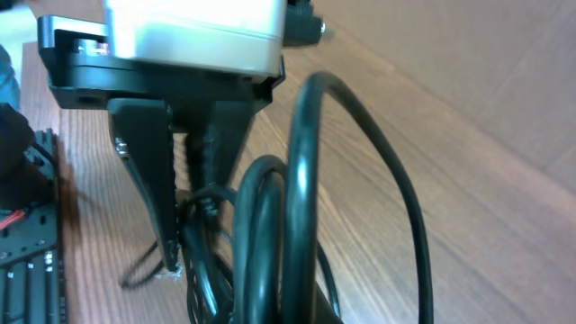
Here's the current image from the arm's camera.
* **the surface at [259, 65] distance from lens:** 3.1 inches
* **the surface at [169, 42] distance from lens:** 2.8 inches
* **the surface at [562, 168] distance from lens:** 19.4 inches
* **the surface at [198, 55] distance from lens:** 2.9 inches
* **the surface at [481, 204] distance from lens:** 18.3 inches
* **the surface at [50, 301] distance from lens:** 12.9 inches
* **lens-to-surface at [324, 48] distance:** 30.6 inches
